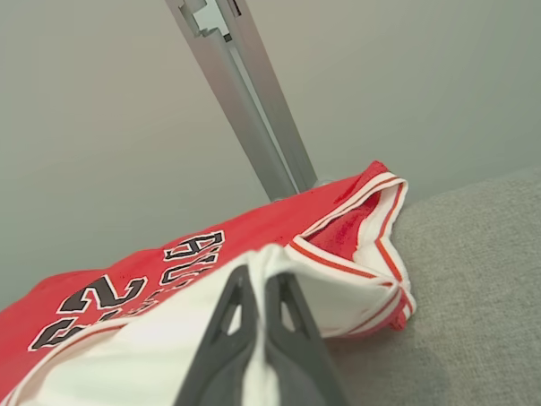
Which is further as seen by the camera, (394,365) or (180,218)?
(180,218)

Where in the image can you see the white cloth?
(121,369)

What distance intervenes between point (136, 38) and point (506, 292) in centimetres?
45.9

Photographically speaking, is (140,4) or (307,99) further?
(307,99)

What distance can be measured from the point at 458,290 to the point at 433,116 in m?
0.35

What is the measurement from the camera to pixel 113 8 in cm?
49.7

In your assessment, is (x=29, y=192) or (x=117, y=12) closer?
(x=117, y=12)

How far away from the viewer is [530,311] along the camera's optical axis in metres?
0.21

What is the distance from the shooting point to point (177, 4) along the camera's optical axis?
493mm

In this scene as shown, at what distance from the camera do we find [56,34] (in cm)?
51.6

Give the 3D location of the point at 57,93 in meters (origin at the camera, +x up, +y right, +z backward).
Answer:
(0.138, -0.270, -0.556)

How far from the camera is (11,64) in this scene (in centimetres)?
54.0

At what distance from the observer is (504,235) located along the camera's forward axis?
0.26 meters

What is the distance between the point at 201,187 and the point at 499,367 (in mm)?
477

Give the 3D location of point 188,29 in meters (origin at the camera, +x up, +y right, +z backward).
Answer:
(0.193, -0.093, -0.506)

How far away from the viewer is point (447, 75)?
51.6 centimetres

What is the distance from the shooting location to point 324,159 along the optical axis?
593 mm

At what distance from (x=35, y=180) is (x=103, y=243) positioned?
0.14m
